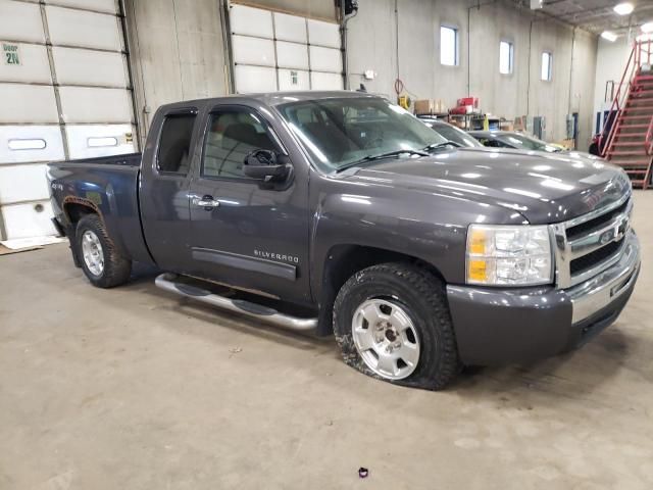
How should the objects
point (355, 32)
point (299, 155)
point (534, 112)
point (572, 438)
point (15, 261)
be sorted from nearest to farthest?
point (572, 438), point (299, 155), point (15, 261), point (355, 32), point (534, 112)

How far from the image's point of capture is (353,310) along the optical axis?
9.75 ft

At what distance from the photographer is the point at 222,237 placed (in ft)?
11.6

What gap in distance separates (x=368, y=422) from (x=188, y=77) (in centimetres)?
904

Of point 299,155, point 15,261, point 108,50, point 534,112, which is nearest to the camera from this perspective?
point 299,155

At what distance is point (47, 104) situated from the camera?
8.43 meters

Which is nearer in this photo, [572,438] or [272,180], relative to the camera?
[572,438]

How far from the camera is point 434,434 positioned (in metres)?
2.48

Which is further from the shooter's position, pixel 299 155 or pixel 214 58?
pixel 214 58

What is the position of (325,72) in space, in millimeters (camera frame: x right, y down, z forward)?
(-12, -4155, 12445)

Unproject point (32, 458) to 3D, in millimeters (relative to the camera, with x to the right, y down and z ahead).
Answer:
(-1409, 1023, 2465)

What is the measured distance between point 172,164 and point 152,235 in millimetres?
609

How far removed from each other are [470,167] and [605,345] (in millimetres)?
1549

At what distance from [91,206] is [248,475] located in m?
3.37

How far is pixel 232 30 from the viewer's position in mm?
10367

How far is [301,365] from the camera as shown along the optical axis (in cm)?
328

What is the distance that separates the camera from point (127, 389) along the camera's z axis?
3.10 metres

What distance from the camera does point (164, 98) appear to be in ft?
32.3

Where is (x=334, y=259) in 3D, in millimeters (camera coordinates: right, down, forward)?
(44, 86, 2994)

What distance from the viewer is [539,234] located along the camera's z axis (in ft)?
7.72

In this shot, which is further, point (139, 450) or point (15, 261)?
point (15, 261)

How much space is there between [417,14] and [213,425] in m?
14.7

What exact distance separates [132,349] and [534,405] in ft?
8.76
